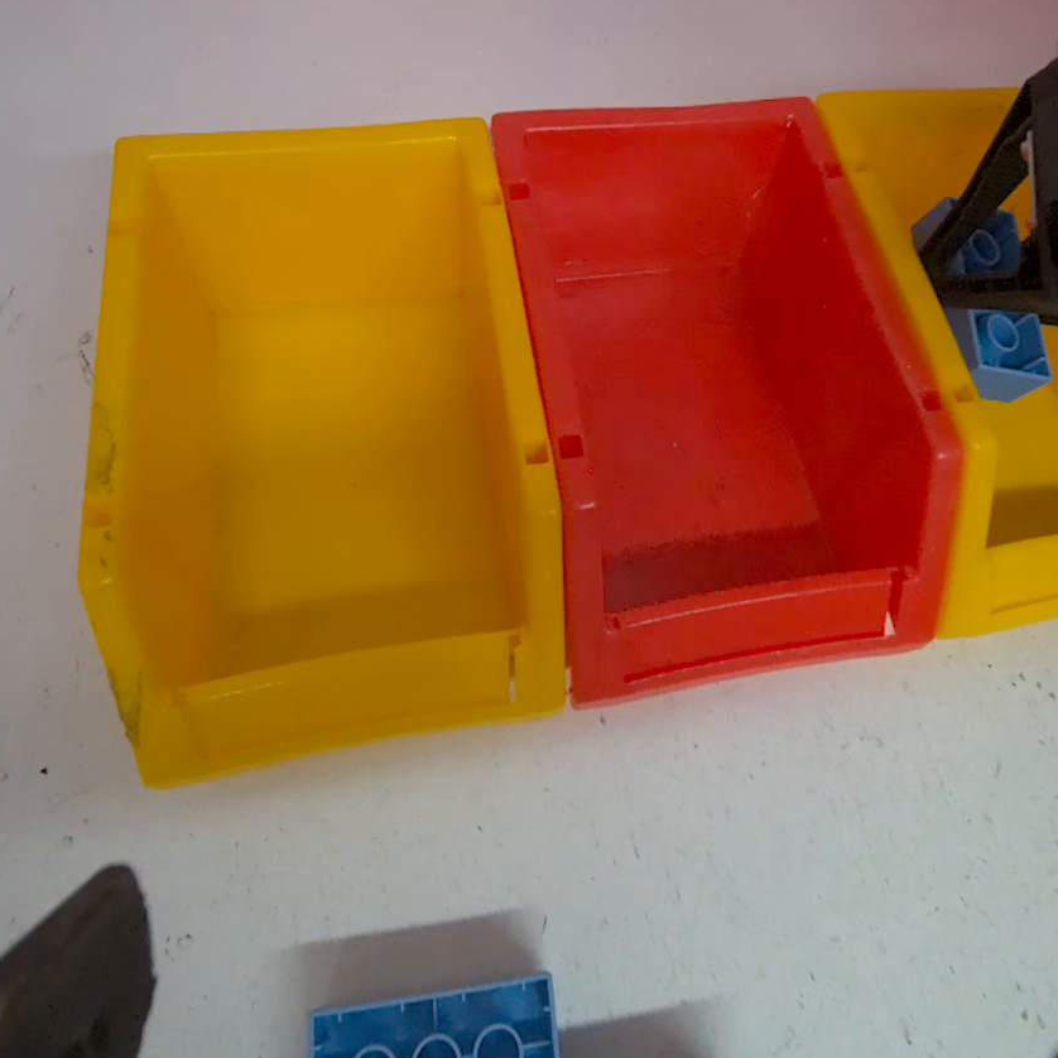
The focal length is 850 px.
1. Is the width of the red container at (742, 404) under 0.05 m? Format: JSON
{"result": false}
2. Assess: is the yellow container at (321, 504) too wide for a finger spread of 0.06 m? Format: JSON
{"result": true}
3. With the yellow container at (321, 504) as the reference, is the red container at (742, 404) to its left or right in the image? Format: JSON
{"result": "right"}
